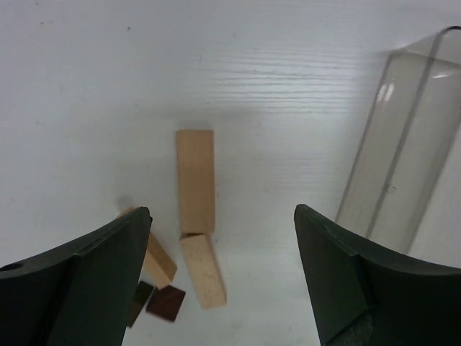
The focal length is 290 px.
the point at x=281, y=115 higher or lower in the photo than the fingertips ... higher
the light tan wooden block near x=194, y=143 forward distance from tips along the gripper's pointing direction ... 98 millimetres
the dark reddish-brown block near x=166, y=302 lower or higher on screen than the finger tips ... lower
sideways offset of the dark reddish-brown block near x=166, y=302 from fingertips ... 59 millimetres left
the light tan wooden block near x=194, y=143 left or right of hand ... left
